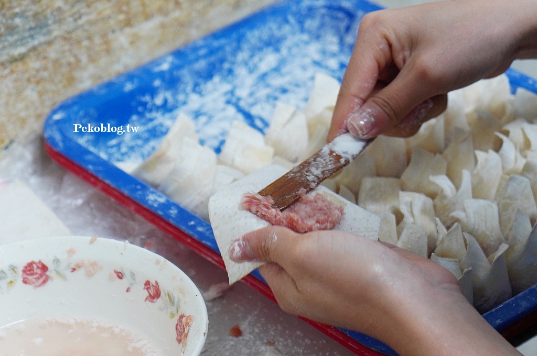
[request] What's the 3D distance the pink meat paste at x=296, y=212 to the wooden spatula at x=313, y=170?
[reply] Around 4.5 cm, point to point.
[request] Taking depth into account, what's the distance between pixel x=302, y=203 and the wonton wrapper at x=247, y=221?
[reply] approx 4.1 cm
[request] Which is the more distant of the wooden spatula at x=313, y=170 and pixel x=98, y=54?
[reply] Pixel x=98, y=54 is more distant.
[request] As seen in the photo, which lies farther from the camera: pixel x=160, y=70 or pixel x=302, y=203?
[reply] I'd go with pixel x=160, y=70.
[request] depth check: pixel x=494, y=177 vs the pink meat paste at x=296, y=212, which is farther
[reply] That's pixel x=494, y=177.
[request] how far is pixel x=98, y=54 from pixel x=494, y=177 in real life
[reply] Close to 36.0 cm.
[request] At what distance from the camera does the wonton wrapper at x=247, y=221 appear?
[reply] 54.4 cm from the camera.
